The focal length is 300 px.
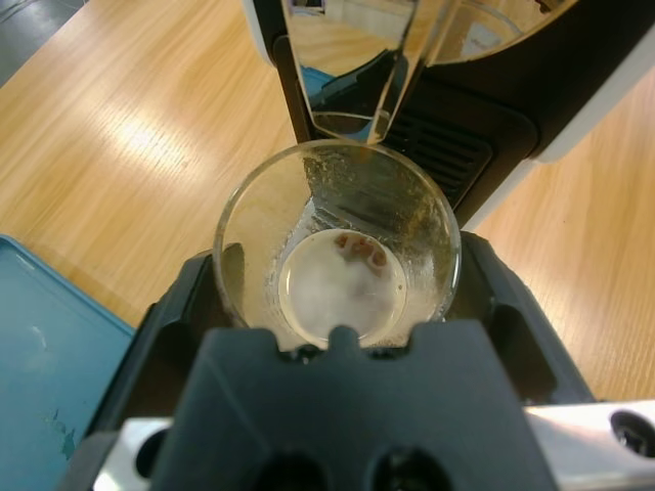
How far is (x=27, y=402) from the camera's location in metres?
0.178

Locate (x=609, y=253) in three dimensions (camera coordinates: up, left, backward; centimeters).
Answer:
(0.8, -18.0, -19.6)

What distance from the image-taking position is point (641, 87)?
0.773ft

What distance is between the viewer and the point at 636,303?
186 mm

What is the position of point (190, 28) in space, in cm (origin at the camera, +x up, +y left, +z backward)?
(21.4, 13.0, -27.1)

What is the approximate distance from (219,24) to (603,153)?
334 millimetres

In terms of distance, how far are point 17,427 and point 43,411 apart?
0.063 feet

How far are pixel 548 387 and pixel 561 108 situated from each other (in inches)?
2.52

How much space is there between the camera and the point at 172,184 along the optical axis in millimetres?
223

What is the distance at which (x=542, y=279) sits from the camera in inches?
7.58

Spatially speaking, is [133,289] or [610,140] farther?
[610,140]

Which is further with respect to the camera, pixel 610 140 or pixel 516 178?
pixel 610 140

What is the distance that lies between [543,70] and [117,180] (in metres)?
0.263

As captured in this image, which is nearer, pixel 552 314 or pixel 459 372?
pixel 459 372

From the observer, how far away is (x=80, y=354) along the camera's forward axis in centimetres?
18.6

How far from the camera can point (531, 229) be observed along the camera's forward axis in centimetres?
20.3

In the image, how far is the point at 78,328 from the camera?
191mm

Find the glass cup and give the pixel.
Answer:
(338, 247)
